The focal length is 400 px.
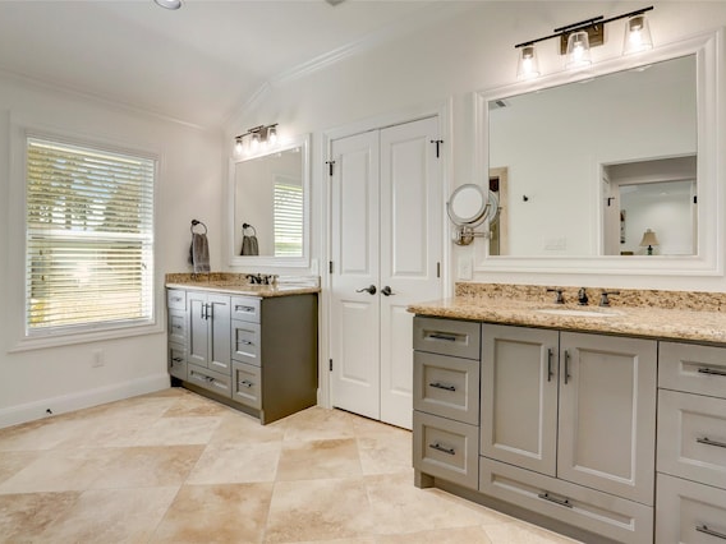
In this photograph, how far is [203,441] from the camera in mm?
2593

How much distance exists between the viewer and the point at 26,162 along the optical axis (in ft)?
9.64

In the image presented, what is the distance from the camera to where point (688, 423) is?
1.34 m

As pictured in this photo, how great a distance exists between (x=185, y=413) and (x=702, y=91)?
3.72m

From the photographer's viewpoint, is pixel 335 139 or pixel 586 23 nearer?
pixel 586 23

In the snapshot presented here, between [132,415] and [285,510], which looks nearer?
[285,510]

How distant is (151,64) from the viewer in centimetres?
315

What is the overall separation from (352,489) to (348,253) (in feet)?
5.31

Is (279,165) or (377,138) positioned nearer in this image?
(377,138)

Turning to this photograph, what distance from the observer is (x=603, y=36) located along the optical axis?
199cm

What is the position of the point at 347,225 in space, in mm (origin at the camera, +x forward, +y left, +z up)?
(3059, 119, 358)

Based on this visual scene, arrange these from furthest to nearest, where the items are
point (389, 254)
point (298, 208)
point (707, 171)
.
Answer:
point (298, 208) → point (389, 254) → point (707, 171)

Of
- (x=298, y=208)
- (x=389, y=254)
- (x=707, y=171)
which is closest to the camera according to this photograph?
(x=707, y=171)

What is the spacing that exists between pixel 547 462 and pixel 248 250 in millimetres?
3068

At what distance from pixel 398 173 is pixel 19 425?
320 centimetres

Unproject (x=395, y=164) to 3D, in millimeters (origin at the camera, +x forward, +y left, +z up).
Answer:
(2782, -231, 756)

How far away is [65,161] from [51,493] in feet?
7.81

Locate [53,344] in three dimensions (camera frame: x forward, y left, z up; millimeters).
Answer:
(3082, 2344, -547)

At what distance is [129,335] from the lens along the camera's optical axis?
350 centimetres

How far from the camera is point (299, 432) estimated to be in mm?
2724

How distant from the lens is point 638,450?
56.1 inches

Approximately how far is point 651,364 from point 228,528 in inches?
71.9

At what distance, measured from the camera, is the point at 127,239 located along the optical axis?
3.49 metres
